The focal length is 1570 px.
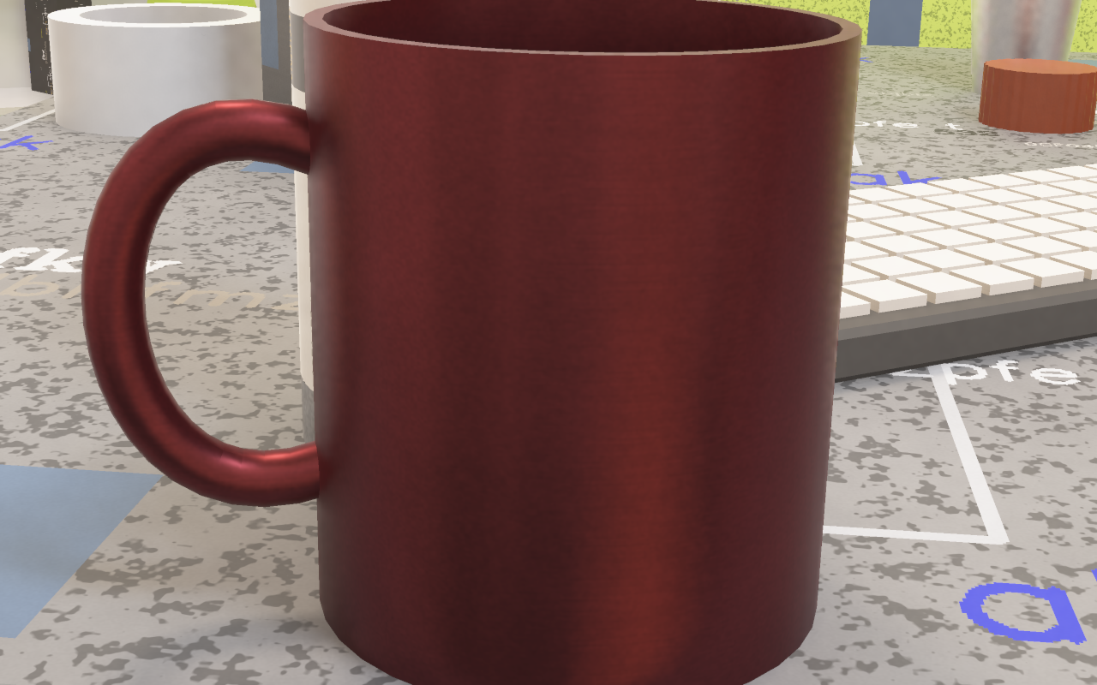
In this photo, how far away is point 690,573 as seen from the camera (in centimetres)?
23.9

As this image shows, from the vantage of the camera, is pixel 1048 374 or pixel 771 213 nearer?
pixel 771 213

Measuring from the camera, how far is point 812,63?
0.226m

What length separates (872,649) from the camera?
0.264 metres

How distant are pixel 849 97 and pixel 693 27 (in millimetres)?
57

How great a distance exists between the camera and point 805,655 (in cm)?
26.1

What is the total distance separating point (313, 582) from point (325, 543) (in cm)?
2.2

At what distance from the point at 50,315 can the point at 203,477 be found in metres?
0.195

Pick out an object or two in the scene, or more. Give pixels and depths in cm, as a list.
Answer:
- mug [536,329]: 22.4 cm
- cap [1039,96]: 74.0 cm

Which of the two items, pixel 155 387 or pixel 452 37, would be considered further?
pixel 452 37

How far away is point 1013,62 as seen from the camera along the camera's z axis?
77.1 centimetres

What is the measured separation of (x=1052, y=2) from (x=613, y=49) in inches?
23.51

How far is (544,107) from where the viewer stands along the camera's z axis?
21.4cm

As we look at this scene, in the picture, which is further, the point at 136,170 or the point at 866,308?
the point at 866,308

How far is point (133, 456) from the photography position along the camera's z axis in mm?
339

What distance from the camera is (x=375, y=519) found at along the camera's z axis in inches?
9.70

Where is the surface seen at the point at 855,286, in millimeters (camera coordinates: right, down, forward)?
(82, -15, 417)

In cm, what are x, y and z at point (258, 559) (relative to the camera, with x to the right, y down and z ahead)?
(-5.4, 4.0, 29.2)
